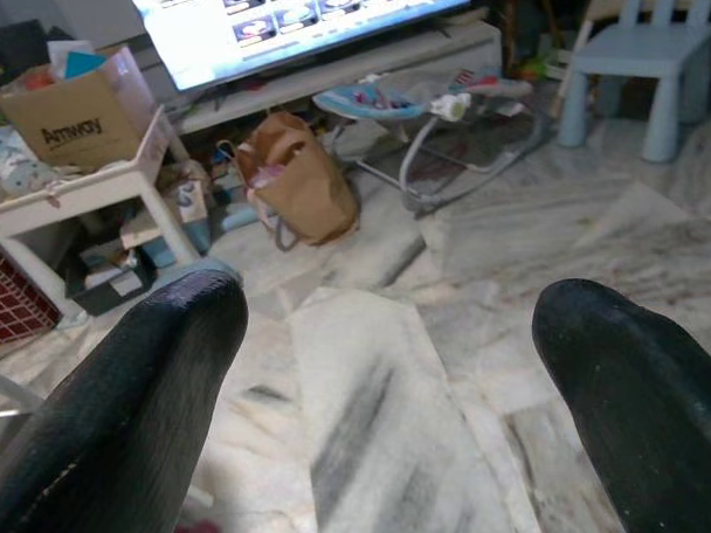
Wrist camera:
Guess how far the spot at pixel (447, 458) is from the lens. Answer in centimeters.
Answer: Its depth is about 87.6 cm.
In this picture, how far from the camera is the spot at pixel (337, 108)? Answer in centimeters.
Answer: Approximately 131.9 cm.
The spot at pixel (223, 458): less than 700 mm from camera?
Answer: No.
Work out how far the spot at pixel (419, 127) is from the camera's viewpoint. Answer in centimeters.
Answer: I'd say 140.1 cm.
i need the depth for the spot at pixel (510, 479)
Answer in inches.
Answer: Looks like 32.4 in.
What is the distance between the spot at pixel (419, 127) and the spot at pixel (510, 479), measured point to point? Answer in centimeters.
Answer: They're about 97.2 cm apart.
